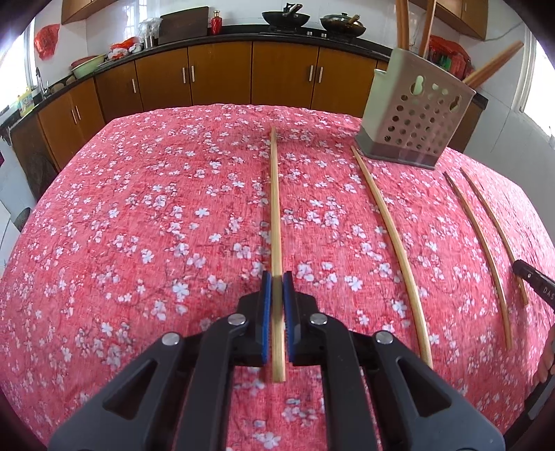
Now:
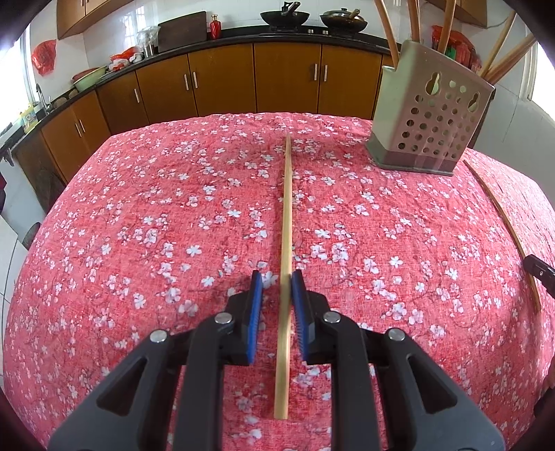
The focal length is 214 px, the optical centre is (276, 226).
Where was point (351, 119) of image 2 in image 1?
[343, 116]
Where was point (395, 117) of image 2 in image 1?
[382, 113]
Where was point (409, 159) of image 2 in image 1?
[394, 151]
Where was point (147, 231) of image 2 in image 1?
[157, 197]
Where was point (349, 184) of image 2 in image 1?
[340, 167]
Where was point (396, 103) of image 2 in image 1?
[384, 101]
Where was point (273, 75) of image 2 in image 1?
[269, 73]
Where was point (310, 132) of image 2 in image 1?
[306, 123]
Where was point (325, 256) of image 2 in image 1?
[319, 220]
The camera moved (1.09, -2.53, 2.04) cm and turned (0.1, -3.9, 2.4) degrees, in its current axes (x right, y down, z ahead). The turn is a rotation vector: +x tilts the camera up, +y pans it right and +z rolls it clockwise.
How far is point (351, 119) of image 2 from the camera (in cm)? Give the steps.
Same point in image 1: (343, 116)
Lens distortion: too large to triangulate
Depth ≈ 27.9 cm
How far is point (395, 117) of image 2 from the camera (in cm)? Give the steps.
Same point in image 1: (382, 113)
Lens distortion: too large to triangulate
Depth ≈ 15.8 cm
